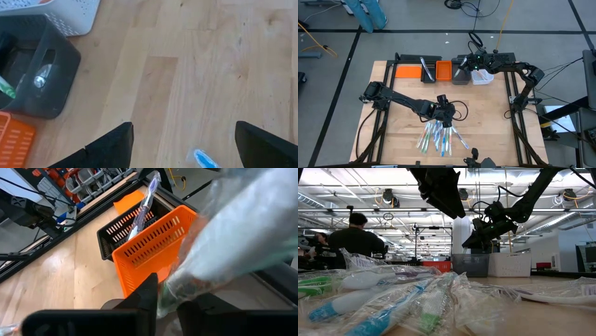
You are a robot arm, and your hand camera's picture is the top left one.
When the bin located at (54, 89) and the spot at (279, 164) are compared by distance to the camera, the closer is the spot at (279, 164).
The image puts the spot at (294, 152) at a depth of 2.6 inches.
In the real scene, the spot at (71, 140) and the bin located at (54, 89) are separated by 3.0 inches, point to point.
